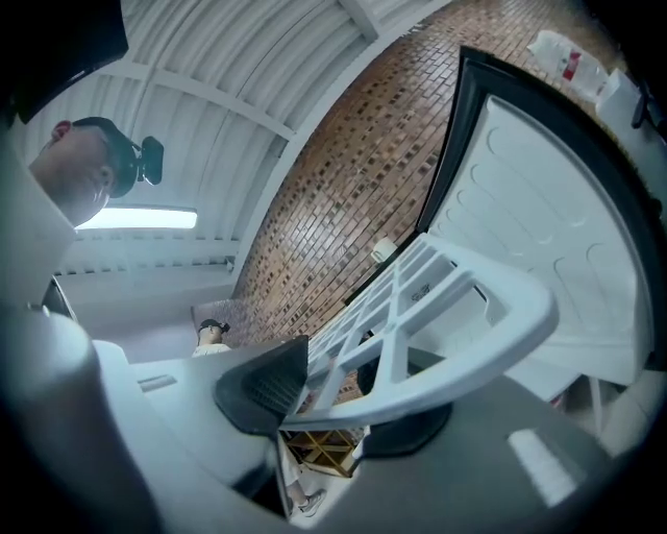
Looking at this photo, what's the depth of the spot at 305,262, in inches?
47 in
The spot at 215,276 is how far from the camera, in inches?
74 in
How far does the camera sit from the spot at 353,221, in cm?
97 cm
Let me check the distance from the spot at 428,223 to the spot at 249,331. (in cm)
224 cm
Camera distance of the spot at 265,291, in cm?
154 cm
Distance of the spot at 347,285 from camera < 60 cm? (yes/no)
no
